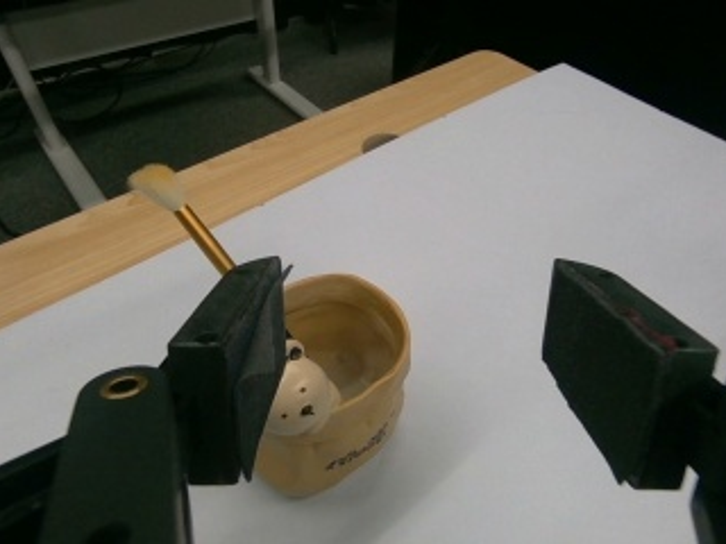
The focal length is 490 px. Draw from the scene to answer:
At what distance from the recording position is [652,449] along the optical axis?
0.235ft

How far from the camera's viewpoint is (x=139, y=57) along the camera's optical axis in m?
1.874

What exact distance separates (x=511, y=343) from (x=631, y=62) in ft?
2.076

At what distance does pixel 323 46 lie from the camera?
2.047m

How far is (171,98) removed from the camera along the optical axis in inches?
67.53

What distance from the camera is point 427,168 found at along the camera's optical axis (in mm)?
417

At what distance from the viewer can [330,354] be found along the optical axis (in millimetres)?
268

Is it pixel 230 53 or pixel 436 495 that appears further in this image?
pixel 230 53

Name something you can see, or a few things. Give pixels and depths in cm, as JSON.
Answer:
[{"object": "brush", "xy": [182, 216], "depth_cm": 19.3}]

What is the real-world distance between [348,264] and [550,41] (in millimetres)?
754

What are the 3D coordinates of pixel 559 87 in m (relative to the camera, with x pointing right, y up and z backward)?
(0.206, 0.194, -0.512)

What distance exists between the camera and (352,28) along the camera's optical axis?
7.132 ft

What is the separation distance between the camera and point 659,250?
1.189 ft

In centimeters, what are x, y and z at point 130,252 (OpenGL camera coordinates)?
(-17.2, 1.4, -36.3)

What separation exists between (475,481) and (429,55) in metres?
1.340

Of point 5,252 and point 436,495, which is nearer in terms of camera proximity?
point 436,495

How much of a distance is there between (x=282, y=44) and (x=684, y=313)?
6.714 ft

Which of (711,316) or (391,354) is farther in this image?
(711,316)
